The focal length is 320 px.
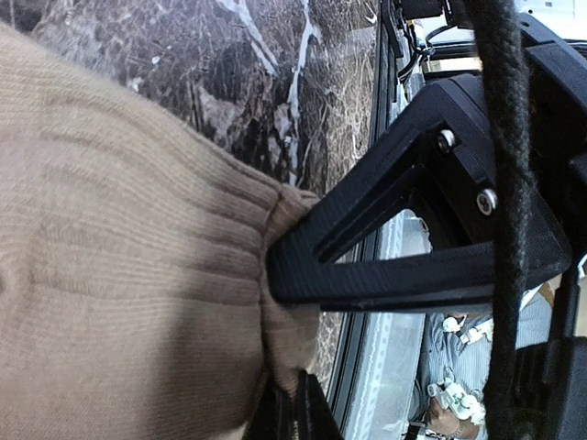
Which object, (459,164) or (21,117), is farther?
(459,164)

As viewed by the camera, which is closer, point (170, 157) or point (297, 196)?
point (170, 157)

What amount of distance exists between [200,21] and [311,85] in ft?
0.226

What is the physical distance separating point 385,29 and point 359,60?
0.149 m

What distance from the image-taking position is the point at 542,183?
2.45 inches

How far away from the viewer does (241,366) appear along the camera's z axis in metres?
0.084

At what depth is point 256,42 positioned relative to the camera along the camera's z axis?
96mm

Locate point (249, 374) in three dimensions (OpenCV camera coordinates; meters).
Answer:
(-0.011, 0.046, 0.087)

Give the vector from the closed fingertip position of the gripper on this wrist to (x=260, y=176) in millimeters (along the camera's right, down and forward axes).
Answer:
(-9, -65, 3)

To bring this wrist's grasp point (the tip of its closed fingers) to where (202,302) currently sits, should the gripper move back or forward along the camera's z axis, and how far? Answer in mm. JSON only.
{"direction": "back", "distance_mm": 17}

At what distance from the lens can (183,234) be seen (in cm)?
7.0

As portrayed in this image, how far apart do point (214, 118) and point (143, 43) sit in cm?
2.8

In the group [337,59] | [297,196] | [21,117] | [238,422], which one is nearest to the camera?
[21,117]

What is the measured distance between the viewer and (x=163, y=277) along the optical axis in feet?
0.212

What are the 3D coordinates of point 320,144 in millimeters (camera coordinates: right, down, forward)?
(16, -35, 140)

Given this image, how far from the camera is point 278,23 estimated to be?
0.352 ft

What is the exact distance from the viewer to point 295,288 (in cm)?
8.6

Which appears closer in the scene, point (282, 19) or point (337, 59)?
point (282, 19)

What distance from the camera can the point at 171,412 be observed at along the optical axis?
0.207ft

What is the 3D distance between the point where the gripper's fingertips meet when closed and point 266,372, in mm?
9

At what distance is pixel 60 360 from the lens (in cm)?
4.2

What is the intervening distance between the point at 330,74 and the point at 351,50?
0.177 ft

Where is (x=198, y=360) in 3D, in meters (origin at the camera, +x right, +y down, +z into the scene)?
(-0.022, 0.035, 0.071)

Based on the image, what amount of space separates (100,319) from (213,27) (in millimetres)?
80

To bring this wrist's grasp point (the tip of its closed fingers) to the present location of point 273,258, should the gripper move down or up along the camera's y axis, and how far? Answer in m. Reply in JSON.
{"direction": "up", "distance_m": 0.041}

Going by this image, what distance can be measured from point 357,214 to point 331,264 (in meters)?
0.016

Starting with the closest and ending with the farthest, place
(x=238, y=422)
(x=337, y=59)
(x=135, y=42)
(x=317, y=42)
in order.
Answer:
(x=135, y=42), (x=238, y=422), (x=317, y=42), (x=337, y=59)
